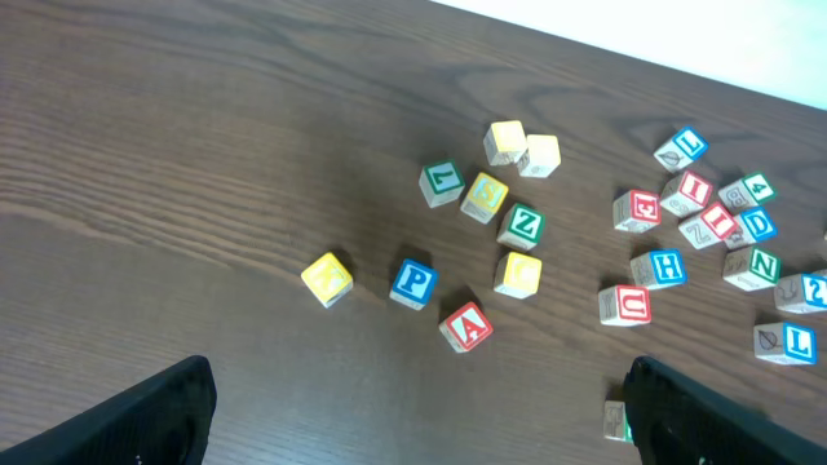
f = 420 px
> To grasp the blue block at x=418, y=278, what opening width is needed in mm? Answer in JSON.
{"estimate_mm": 31}
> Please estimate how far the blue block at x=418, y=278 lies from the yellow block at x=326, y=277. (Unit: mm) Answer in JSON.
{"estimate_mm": 74}
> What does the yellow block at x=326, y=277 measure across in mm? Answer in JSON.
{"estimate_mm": 30}
